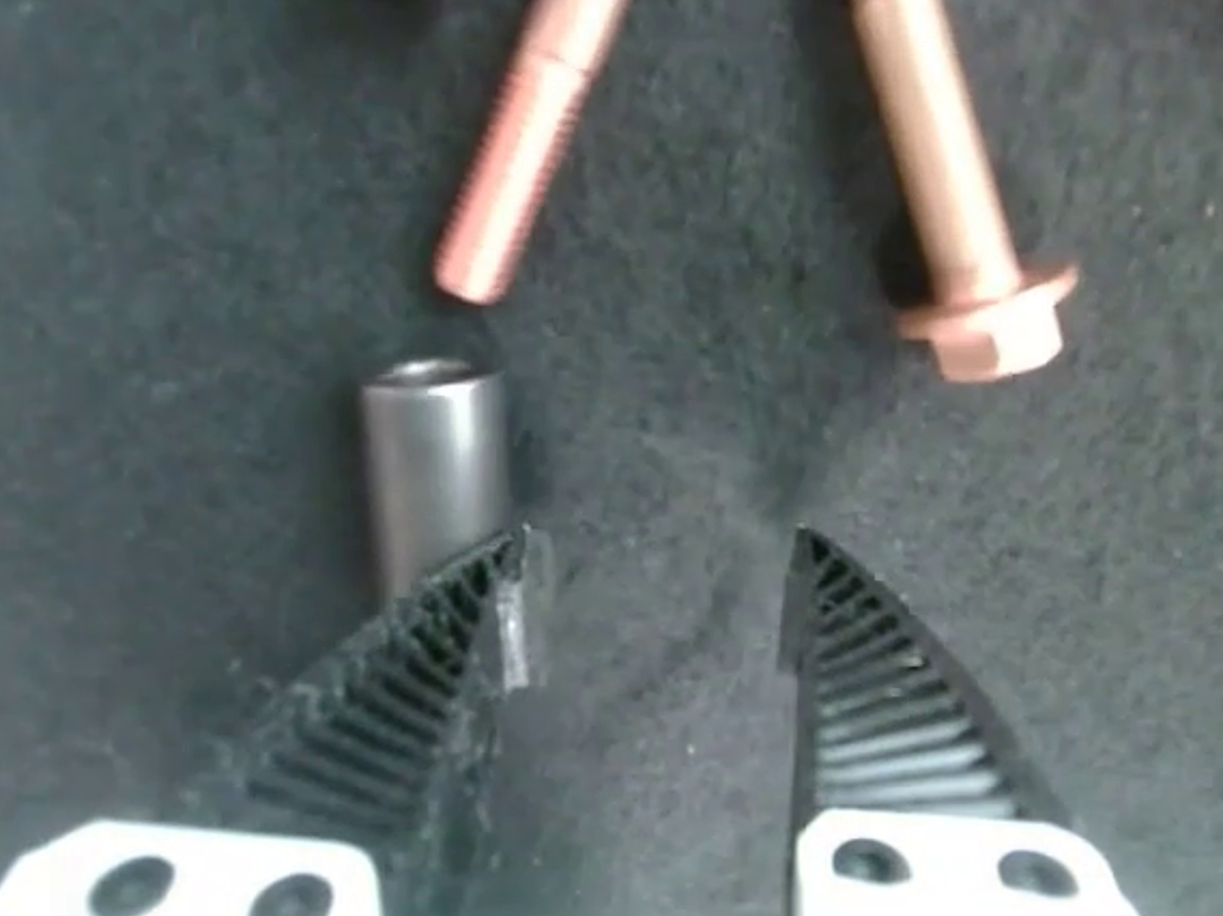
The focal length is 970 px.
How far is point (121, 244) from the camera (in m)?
0.122
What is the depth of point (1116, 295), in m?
0.128
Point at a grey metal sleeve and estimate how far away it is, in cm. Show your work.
Location: (435, 428)
Endpoints: (368, 484), (508, 473)
Apparent size = √((508 - 368)² + (484 - 473)²) = 140 px
Actual size ≈ 1.8 cm
Depth = focal length × actual size / apparent size = 970 × 1.8 / 140 = 12.5 cm
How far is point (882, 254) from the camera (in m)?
0.125
